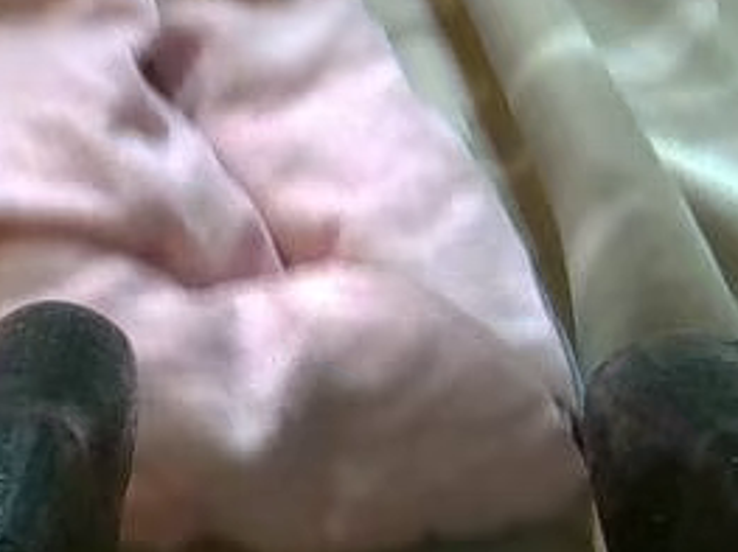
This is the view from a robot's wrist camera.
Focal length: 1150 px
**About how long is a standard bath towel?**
A standard bath towel is about 140 centimetres long.

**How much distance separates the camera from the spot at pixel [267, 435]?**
~17.5 centimetres

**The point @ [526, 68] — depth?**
~24.0 centimetres

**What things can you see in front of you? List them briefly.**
wrinkled pink fabric, pale greenish-grey folded material, two dark gripper fingers

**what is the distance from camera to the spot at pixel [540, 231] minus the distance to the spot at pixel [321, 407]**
~4.7 centimetres

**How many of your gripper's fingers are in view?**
two

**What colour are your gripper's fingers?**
dark grey or black

